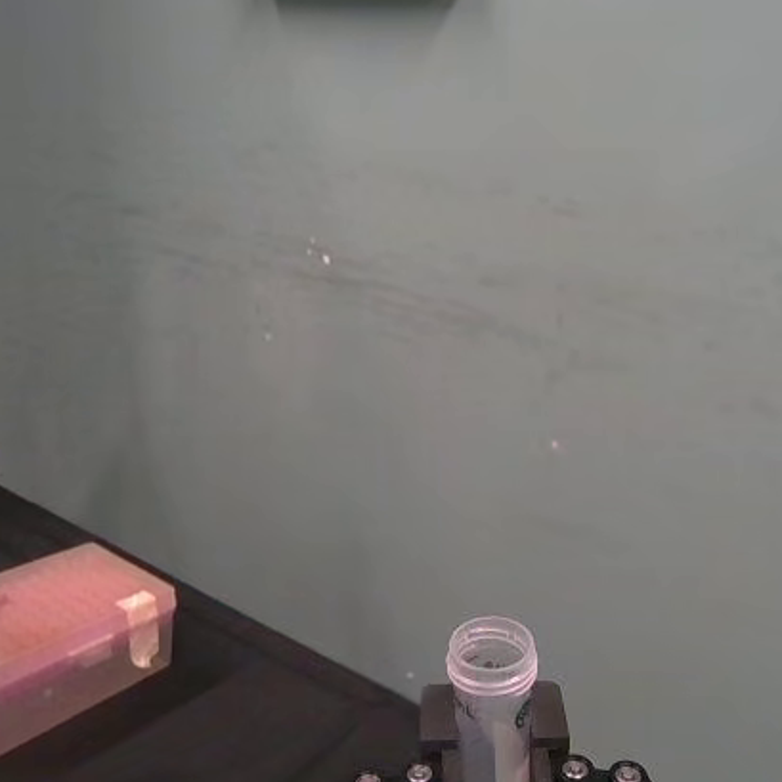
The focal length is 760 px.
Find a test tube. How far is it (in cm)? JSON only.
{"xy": [496, 748], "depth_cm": 14.7}
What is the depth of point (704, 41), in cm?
61.7
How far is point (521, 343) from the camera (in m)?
0.759
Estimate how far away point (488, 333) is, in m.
0.775
